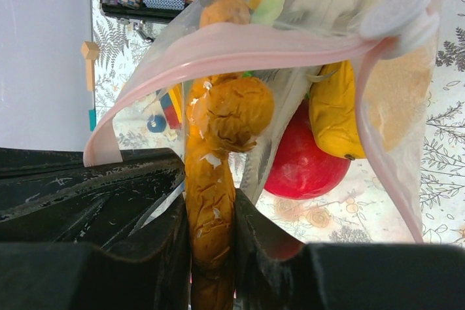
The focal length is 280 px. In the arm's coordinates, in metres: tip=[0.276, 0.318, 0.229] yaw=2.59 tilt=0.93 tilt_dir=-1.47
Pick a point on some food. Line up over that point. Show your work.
Food: pixel (307, 172)
Where the gripper would land: (280, 169)
Gap right in the picture ≈ 0.018 m
Gap up in the picture ≈ -0.001 m
Picture right, in the arm's axes = (cos(yaw), sin(yaw)) = (cos(2.59), sin(2.59)) = (-0.852, 0.524)
Picture up, in the arm's axes = (-sin(yaw), cos(yaw)) = (-0.524, -0.852)
Move = gap right * picture right + gap up * picture up = 0.018 * (-0.852, 0.524) + (-0.001) * (-0.524, -0.852) = (-0.015, 0.010) m
Target = tip + move = (0.276, 0.318) + (-0.015, 0.010) = (0.261, 0.328) m
Length of the move = sqrt((-0.015)^2 + 0.010^2) = 0.018 m
Lined up already (within 0.02 m)? 0.018 < 0.02, so yes
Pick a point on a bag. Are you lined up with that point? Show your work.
Bag: pixel (268, 40)
Where the gripper would land: (280, 169)
Gap right in the picture ≈ 0.039 m, after correcting for the viewing angle (in raw pixels, the point is left of the landing spot)
Gap up in the picture ≈ 0.069 m
Picture right, in the arm's axes = (cos(yaw), sin(yaw)) = (cos(2.59), sin(2.59)) = (-0.852, 0.524)
Picture up, in the arm's axes = (-sin(yaw), cos(yaw)) = (-0.524, -0.852)
Move = gap right * picture right + gap up * picture up = 0.039 * (-0.852, 0.524) + 0.069 * (-0.524, -0.852) = (-0.069, -0.038) m
Target = tip + move = (0.276, 0.318) + (-0.069, -0.038) = (0.207, 0.280) m
Length of the move = sqrt((-0.069)^2 + (-0.038)^2) = 0.079 m
Lined up (within 0.02 m)? 0.079 >= 0.02, so no
